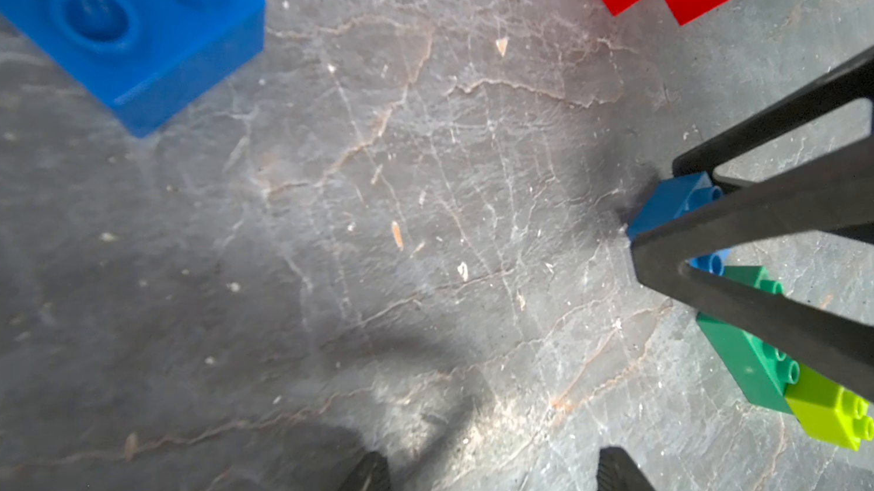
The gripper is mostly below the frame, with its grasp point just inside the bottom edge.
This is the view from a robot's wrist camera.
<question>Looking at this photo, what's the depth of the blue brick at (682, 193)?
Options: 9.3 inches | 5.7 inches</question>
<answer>5.7 inches</answer>
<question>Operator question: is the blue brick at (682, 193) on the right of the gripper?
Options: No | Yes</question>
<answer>Yes</answer>
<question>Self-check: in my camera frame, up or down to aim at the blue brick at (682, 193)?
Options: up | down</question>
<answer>up</answer>
